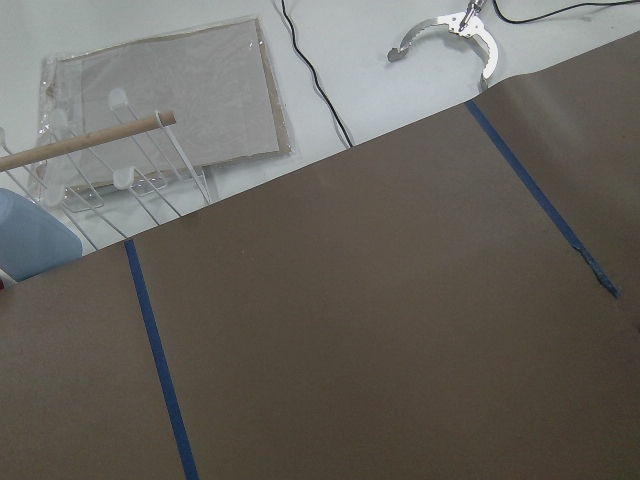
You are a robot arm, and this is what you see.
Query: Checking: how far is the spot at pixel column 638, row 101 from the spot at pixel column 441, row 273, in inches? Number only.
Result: 12.1
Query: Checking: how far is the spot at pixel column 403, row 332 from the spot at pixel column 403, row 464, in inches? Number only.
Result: 4.3
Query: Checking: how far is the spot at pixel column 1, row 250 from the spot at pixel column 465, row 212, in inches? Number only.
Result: 18.2
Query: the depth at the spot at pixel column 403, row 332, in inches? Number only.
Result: 16.8
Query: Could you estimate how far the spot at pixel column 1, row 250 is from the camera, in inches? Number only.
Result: 17.9
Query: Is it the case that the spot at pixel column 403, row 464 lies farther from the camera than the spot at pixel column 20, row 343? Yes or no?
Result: No
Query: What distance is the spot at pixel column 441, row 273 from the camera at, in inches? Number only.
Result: 17.6
